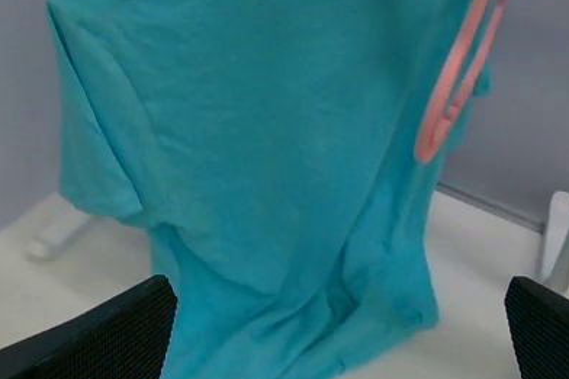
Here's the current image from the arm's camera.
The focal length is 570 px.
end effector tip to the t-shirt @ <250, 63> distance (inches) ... 15.0
